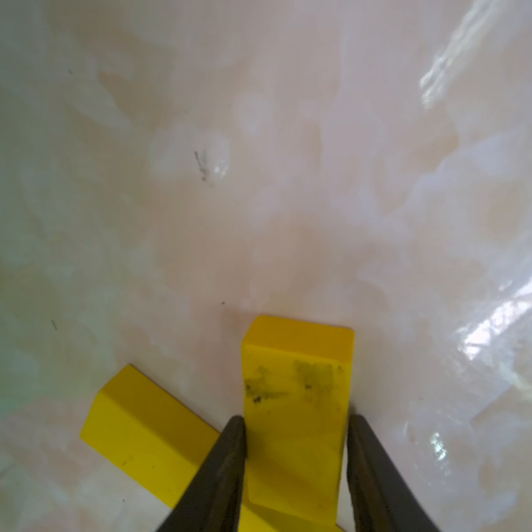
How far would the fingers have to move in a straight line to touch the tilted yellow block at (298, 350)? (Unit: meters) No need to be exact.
0.03 m.
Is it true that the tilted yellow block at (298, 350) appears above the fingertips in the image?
Yes.
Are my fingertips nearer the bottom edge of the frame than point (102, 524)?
No.
